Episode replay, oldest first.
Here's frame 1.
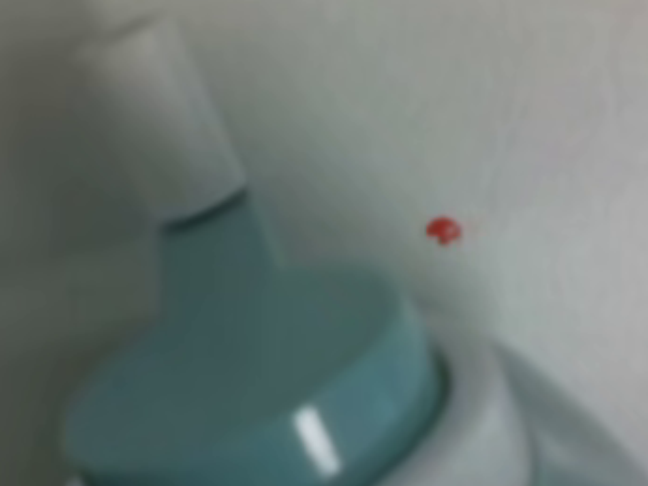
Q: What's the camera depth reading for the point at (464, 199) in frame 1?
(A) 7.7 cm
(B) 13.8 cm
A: B
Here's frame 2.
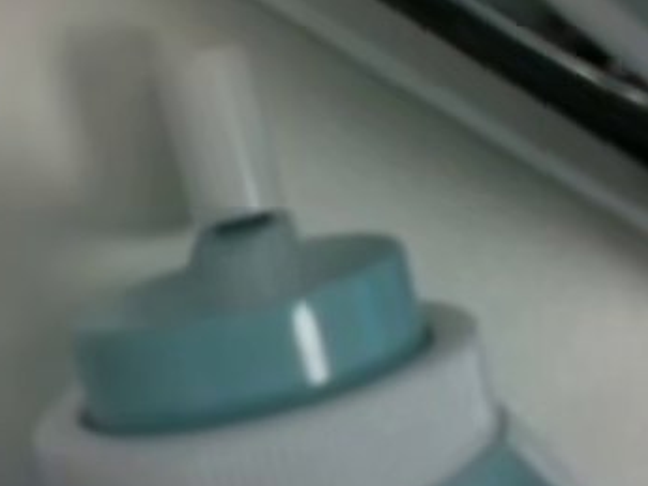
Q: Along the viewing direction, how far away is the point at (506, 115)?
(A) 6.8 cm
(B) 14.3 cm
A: B
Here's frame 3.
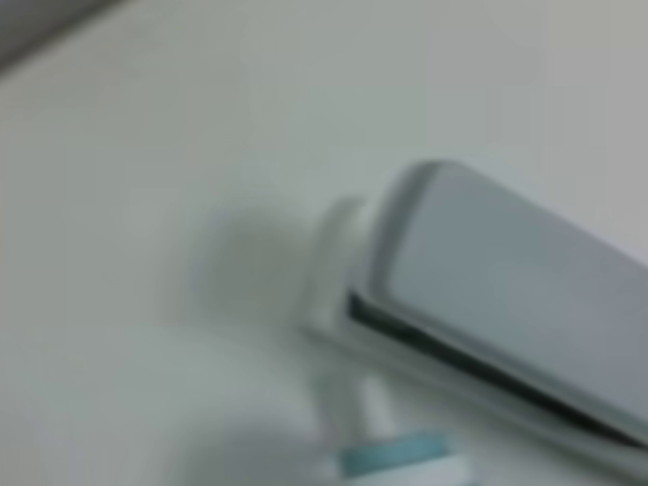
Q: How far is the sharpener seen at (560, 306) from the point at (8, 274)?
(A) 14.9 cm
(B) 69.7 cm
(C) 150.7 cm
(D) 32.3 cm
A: A
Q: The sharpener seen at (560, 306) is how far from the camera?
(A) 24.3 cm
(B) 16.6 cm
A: A
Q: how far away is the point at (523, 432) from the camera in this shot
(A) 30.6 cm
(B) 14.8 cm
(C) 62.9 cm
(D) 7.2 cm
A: A
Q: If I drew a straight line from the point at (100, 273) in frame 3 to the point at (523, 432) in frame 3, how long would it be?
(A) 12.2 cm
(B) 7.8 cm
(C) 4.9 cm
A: A
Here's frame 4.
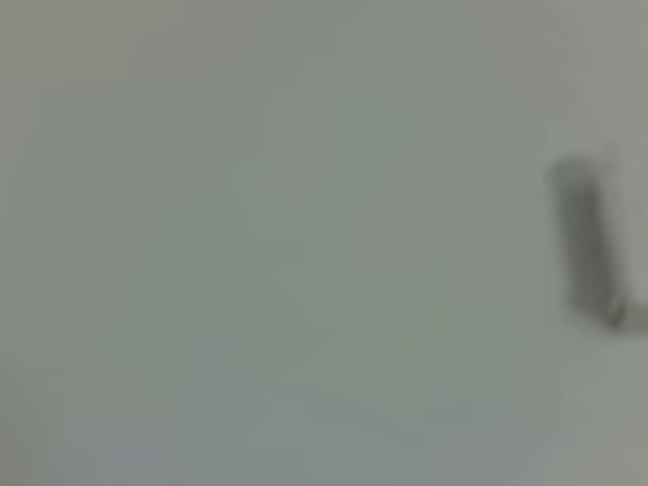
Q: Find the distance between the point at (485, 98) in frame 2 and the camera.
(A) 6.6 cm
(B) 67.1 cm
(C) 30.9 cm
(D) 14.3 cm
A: D
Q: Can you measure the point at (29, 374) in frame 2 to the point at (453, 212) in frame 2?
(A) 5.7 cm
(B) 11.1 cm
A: A
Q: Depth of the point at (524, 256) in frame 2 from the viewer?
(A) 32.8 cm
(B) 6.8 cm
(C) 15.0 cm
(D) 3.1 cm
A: C
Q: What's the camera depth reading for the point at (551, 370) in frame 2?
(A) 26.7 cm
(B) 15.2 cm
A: B
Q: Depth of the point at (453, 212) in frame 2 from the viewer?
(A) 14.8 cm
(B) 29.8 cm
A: A
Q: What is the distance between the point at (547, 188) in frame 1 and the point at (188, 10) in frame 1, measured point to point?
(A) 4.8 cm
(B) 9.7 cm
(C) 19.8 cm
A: A
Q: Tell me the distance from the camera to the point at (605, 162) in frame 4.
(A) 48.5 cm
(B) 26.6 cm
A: A
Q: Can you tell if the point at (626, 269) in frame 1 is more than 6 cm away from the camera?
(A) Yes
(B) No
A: A
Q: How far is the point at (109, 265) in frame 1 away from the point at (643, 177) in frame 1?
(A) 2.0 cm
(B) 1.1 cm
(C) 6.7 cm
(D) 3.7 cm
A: C
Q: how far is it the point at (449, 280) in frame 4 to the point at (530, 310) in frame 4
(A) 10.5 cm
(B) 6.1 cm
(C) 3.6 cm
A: C
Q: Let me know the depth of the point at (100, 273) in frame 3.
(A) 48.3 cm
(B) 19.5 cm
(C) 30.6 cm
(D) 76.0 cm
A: C
